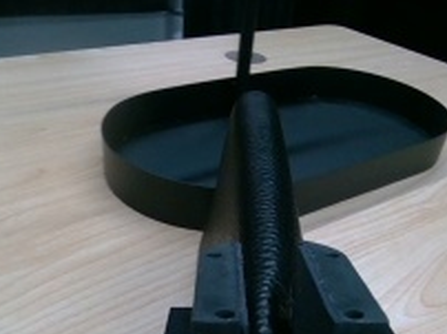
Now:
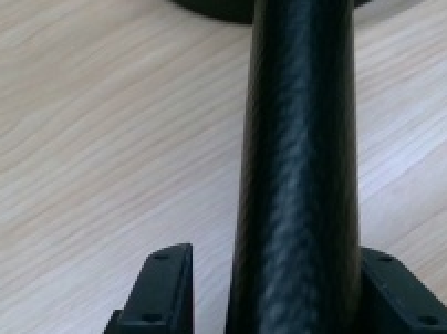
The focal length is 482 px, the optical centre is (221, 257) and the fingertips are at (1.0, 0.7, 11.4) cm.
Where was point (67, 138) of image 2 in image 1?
[27, 299]
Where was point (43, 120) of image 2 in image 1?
[6, 283]
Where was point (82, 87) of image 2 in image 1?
[46, 261]
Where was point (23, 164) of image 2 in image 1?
out of view
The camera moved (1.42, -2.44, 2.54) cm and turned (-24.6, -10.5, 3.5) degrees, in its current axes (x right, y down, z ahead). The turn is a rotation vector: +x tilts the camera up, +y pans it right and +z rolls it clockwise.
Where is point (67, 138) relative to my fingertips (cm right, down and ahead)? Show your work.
Match in image 1: (27, 299)
Lens distortion: small
Corrected for the turn = (27, 299) rotated by (24.6, 10.5, -3.5) degrees = (114, 98)
Parallax in x = 114 - 67 = 47 px
Pixels from centre = 114 - 221 = -107 px
Depth = (focal length * move right - pixels from centre * move ahead) / parallax = (482 * 1.42 - (-107) * 2.54) / 47 = (684.44 - (-271.78)) / 47 = 956.22 / 47 = 20.3 cm
Right of the camera = (x - centre x) * depth / focal length = (67 - 221) * 20.3 / 482 = -6.5 cm
Down from the camera = (y - centre y) * depth / focal length = (138 - 257) * 20.3 / 482 = -5.0 cm
Offset = (right, down, depth) - fingertips = (-6.5, -5.0, 20.3) - (1.0, 0.7, 11.4) = (-7.5, -5.7, 8.9) cm
Between the fingers? no
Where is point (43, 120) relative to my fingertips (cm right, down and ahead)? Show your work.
Match in image 1: (6, 283)
Lens distortion: small
Corrected for the turn = (6, 283) rotated by (24.6, 10.5, -3.5) degrees = (91, 83)
Parallax in x = 91 - 43 = 48 px
Pixels from centre = 91 - 221 = -130 px
Depth = (focal length * move right - pixels from centre * move ahead) / parallax = (482 * 1.42 - (-130) * 2.54) / 48 = (684.44 - (-330.2)) / 48 = 1014.64 / 48 = 21.1 cm
Right of the camera = (x - centre x) * depth / focal length = (43 - 221) * 21.1 / 482 = -7.8 cm
Down from the camera = (y - centre y) * depth / focal length = (120 - 257) * 21.1 / 482 = -6.0 cm
Offset = (right, down, depth) - fingertips = (-7.8, -6.0, 21.1) - (1.0, 0.7, 11.4) = (-8.8, -6.7, 9.7) cm
Between the fingers? no
